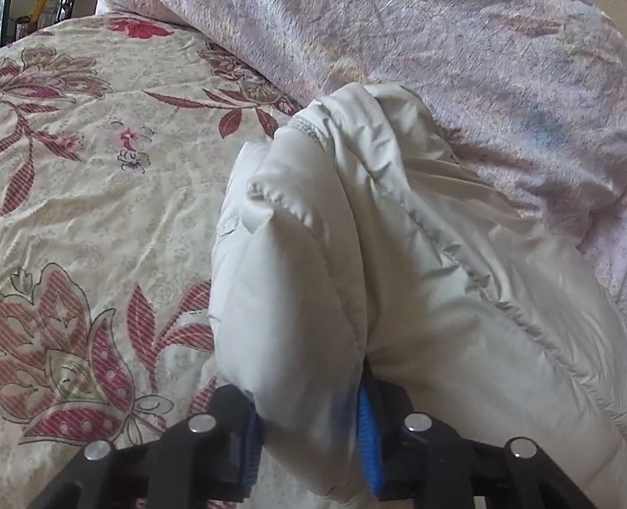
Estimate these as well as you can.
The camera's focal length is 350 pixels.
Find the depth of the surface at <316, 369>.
approx. 0.099 m
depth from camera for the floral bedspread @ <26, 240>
approx. 0.125 m
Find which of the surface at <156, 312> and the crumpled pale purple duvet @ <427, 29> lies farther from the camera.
the crumpled pale purple duvet @ <427, 29>
